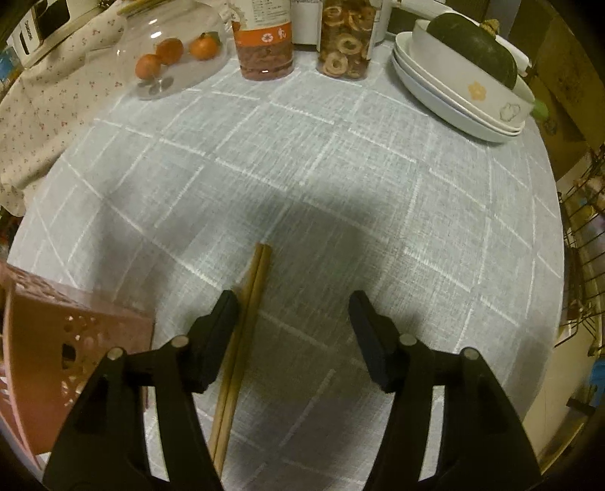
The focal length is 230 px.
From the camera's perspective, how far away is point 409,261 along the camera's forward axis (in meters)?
0.128

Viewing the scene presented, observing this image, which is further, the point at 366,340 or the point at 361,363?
the point at 361,363

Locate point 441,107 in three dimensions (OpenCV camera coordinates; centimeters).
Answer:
(13.4, -11.7, 15.2)

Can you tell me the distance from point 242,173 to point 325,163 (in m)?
0.057

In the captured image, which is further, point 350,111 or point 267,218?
point 350,111

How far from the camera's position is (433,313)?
0.116 m

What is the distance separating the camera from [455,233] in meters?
0.132

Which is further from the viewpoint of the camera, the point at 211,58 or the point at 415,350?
the point at 211,58

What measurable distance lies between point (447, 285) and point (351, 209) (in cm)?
8.0

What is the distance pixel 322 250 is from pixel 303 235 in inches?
0.57

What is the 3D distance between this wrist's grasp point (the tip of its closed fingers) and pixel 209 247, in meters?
0.057

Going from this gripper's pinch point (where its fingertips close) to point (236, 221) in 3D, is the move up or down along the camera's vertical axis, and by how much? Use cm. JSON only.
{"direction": "up", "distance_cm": 4.4}

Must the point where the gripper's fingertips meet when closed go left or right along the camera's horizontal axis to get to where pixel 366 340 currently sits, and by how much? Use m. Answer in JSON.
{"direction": "right", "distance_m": 0.031}

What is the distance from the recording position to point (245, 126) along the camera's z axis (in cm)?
16.7

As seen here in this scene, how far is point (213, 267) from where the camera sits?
0.425ft

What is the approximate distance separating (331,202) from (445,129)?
0.148 metres

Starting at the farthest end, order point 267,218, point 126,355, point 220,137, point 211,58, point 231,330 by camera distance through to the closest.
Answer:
point 211,58, point 220,137, point 267,218, point 231,330, point 126,355

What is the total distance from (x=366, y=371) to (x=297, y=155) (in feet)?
0.473

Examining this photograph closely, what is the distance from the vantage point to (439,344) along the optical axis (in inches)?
4.29

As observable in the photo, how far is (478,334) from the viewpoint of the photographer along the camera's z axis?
10.8 centimetres

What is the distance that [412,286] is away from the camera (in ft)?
0.402

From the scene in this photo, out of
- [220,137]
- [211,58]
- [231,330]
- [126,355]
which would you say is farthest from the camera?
[211,58]

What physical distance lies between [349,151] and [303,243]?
0.255 feet

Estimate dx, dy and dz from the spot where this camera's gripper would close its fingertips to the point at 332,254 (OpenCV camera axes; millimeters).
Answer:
(23, -25, 0)

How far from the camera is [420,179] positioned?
0.148 m

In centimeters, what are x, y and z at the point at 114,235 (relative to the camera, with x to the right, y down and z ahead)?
(-13.4, -0.1, 13.8)

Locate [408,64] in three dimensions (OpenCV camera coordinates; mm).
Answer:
(109, -163, 152)
